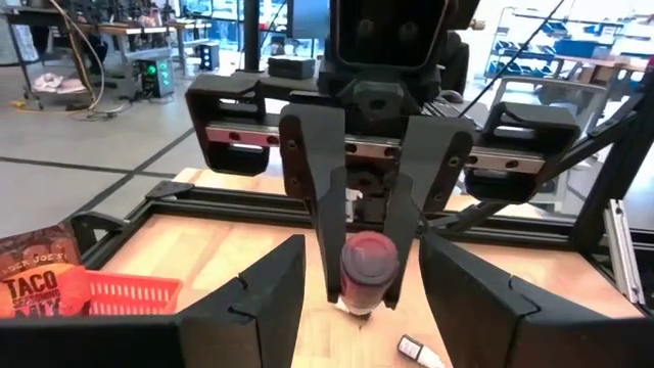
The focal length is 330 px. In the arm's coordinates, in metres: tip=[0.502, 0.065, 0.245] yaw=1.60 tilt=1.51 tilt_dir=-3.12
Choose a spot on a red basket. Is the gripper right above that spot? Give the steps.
Red basket: pixel (126, 294)
Going straight down, the gripper lands at: (360, 244)
Offset right in the picture ≈ -0.209 m
Offset up in the picture ≈ 0.174 m (as if seen from straight overhead; perspective puts the point's pixel below the landing spot)
Picture right, in the arm's axes = (cos(yaw), sin(yaw)) = (cos(1.60), sin(1.60)) = (-0.029, 1.000)
Picture up, in the arm's axes = (-sin(yaw), cos(yaw)) = (-1.000, -0.029)
Move = offset right × picture right + offset up × picture up = -0.209 × (-0.029, 1.000) + 0.174 × (-1.000, -0.029) = (-0.168, -0.214) m
New position = tip + move = (0.502, 0.065) + (-0.168, -0.214) = (0.334, -0.149) m
Distance to move = √((-0.168)² + (-0.214)²) = 0.272 m
Lined up (within 0.02 m)? 0.272 ≥ 0.02, so no
